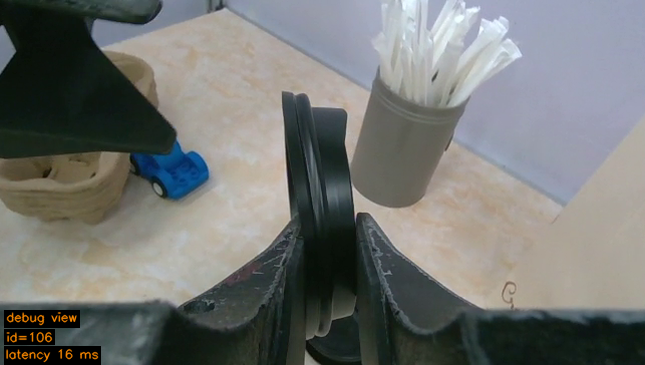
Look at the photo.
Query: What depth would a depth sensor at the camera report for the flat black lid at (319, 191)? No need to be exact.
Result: 0.13 metres
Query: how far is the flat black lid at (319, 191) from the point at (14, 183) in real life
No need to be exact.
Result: 0.37 metres
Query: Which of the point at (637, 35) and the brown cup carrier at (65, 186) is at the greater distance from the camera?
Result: the point at (637, 35)
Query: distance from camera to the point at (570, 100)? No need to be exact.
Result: 0.55 metres
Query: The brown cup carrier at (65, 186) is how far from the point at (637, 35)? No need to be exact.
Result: 0.61 metres
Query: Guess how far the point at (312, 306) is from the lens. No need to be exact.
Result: 0.14 metres
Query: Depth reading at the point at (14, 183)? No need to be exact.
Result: 0.39 metres
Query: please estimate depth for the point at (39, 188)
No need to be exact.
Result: 0.39 metres
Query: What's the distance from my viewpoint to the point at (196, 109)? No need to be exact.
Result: 0.61 metres
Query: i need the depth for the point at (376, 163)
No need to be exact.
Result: 0.51 metres
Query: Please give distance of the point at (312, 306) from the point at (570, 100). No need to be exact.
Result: 0.55 metres
